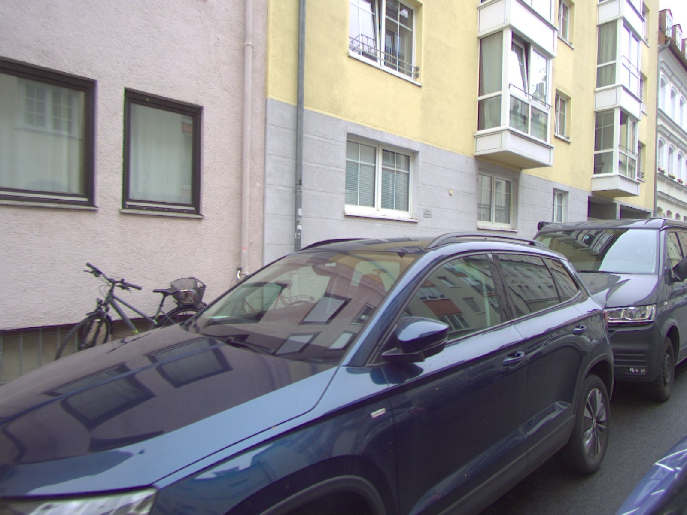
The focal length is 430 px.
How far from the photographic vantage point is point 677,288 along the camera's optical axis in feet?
16.1

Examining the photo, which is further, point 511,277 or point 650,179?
point 650,179

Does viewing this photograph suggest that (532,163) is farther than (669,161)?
No

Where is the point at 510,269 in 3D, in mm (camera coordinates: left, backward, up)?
(-933, -2429, -66)

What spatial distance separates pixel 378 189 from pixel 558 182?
7.30m

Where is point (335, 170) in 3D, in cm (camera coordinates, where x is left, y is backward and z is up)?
(13, -669, 133)

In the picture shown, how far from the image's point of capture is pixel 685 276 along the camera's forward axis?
516cm

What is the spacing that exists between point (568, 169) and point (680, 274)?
28.8ft

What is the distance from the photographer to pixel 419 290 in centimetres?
322

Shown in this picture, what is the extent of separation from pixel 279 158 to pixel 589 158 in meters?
11.7

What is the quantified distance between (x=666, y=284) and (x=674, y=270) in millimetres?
386

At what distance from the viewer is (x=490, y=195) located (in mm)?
10201

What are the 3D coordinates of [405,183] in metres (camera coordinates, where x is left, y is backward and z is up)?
(-1.16, -8.13, 1.35)

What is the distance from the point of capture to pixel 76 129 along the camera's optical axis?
466 cm

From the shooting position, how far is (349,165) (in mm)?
7187

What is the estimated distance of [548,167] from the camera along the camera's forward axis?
11.8 meters

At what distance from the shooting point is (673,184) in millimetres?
21253

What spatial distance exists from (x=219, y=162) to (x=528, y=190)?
8.51 metres

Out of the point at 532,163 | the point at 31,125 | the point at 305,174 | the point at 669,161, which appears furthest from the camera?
the point at 669,161

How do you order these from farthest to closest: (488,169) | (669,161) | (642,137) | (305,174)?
(669,161) > (642,137) > (488,169) > (305,174)

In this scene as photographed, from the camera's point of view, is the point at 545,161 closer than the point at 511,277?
No

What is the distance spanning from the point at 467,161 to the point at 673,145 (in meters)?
18.1

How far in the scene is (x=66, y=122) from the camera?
4.56m
